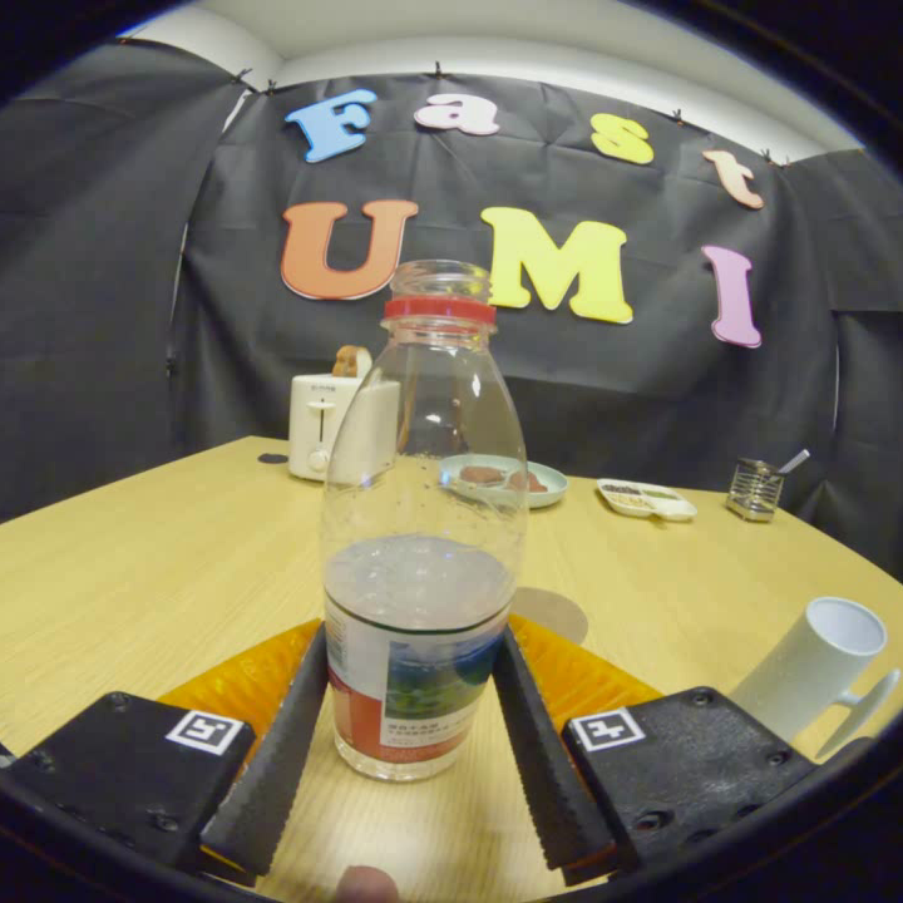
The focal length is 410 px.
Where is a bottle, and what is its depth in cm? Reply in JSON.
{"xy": [422, 531], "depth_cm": 9.8}
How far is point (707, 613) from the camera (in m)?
0.273
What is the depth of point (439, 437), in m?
0.098
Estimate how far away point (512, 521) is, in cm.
10.7
